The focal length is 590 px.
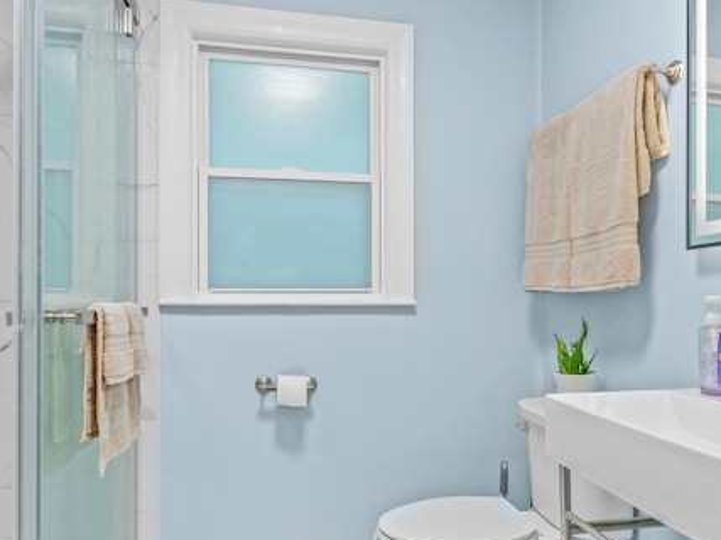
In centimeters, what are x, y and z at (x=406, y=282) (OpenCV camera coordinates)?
(16, 5, 207)

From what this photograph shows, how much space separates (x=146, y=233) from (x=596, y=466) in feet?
5.06

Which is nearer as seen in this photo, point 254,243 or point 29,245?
point 29,245

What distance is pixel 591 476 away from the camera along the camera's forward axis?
3.40 ft

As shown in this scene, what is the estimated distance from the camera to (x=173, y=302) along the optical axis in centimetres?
194

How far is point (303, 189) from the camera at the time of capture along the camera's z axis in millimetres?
2099

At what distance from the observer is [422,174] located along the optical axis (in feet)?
6.94

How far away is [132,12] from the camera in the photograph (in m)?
1.93

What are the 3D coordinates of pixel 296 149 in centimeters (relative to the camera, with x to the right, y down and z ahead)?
(-22, -42, 211)

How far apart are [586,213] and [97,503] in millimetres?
1551

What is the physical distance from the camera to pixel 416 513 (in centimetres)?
169

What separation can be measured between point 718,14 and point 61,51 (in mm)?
1461

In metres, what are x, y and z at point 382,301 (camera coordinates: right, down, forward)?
(0.08, 0.11, 2.06)

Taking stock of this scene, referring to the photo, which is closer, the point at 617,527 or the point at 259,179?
the point at 617,527

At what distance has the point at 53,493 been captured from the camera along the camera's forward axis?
1.26 m

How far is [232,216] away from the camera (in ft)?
6.75

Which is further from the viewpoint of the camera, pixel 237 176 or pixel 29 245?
pixel 237 176

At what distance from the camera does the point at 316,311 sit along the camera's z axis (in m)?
2.03

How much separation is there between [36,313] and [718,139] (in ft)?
4.87

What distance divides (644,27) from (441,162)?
768 millimetres

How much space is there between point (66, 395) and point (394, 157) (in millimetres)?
1280
